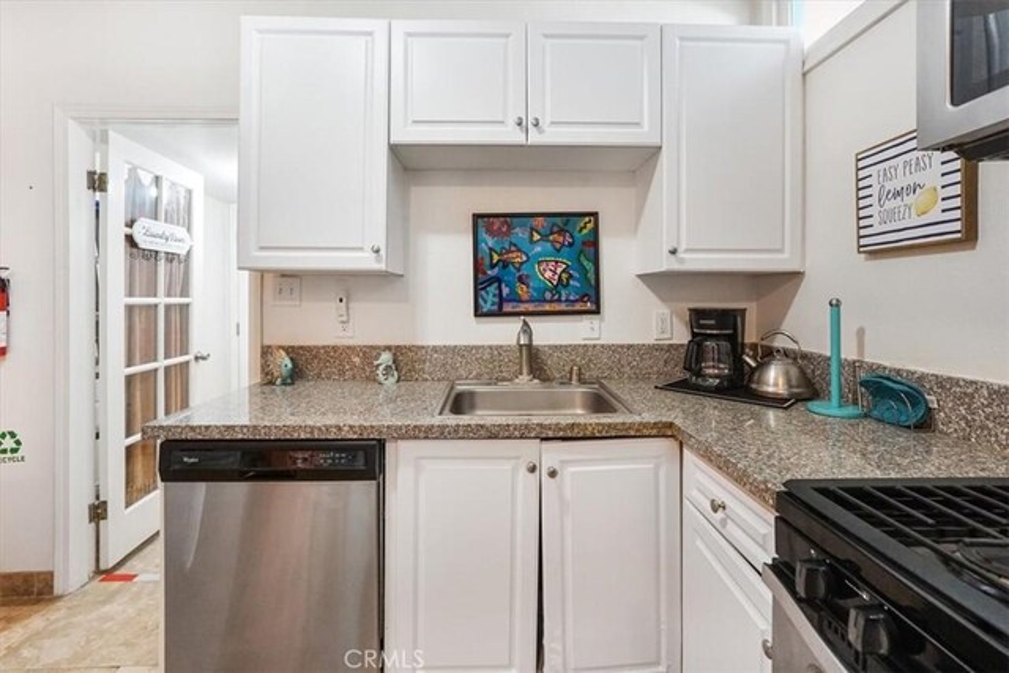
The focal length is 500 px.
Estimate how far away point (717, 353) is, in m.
1.769
